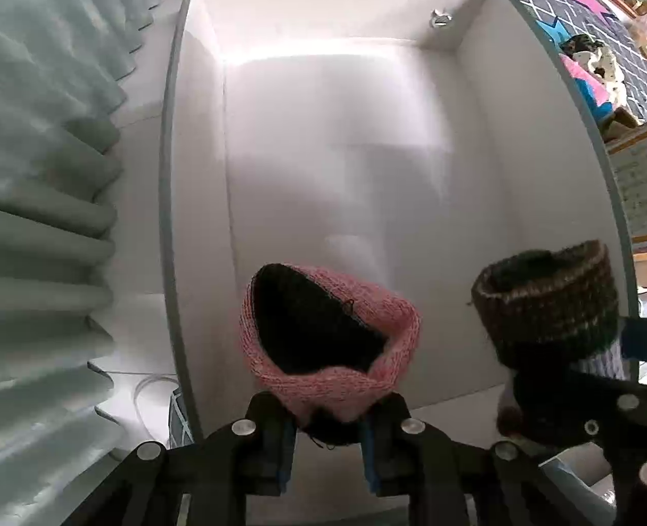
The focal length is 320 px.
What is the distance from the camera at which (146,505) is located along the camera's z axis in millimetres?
44

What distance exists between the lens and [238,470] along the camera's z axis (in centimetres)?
6.3

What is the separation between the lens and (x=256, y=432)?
0.246 feet

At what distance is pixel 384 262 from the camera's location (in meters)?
0.186

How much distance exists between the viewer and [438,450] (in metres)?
0.064

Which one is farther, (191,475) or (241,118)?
(241,118)

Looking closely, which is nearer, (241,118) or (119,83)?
(241,118)

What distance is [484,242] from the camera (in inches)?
7.48

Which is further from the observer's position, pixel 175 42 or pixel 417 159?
pixel 417 159

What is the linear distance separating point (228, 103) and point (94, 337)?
75.6cm

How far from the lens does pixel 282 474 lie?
0.066m

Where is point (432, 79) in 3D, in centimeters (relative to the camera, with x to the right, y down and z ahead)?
(8.6, -14.7, 20.8)

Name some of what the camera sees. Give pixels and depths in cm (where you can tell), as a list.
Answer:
- white box [511,143]: 18.1 cm
- small metal fitting [441,18]
- pink knitted hat [333,343]: 8.9 cm

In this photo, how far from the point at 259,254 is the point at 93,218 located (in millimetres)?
722

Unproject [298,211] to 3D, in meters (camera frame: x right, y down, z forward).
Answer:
(-0.015, -0.031, 0.189)

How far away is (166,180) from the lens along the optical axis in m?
0.096

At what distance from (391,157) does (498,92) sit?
101 mm

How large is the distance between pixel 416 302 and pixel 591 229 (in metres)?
0.115
